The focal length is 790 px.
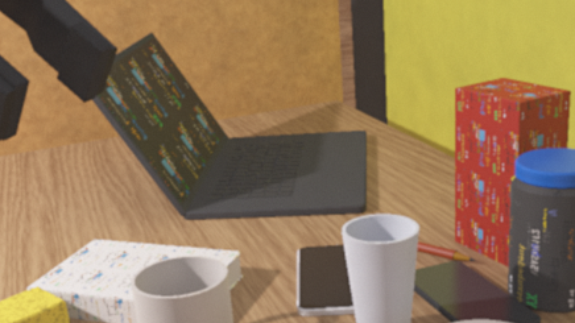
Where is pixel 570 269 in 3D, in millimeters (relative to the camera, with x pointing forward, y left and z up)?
(717, -252, -97)

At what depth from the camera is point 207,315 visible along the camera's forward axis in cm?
64.9

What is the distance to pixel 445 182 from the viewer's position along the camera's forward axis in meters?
1.099

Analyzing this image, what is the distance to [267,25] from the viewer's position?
4.993ft

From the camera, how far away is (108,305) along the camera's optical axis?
2.538ft

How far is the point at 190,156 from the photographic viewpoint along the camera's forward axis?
1160 millimetres

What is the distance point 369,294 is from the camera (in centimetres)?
68.4

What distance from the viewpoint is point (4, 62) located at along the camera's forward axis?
0.239 meters

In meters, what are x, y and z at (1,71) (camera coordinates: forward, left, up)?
(0.236, 0.085, 0.027)

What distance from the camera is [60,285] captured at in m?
0.806
